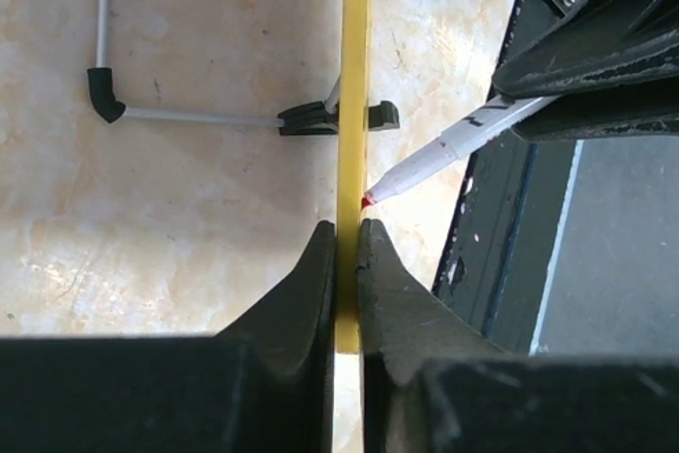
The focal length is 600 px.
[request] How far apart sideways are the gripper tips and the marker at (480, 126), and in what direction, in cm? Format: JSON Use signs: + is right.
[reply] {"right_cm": 3.8}
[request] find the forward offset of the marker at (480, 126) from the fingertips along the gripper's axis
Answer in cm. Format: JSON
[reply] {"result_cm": 3.7}
